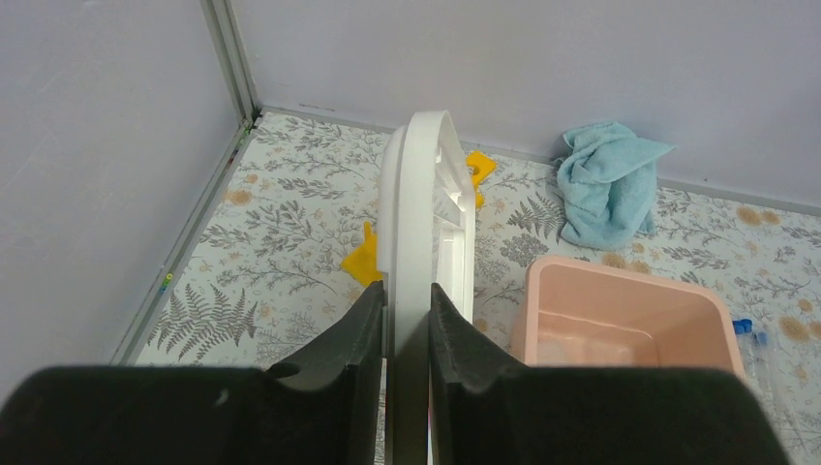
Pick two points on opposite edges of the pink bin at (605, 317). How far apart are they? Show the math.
Physical span ≈ 22.0 cm
Edge pixels: (522, 309), (730, 322)
Apparent span = √((730 - 522)² + (322 - 309)²) = 208 px
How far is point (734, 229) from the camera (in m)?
0.684
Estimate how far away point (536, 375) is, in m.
0.033
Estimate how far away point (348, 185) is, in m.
0.654
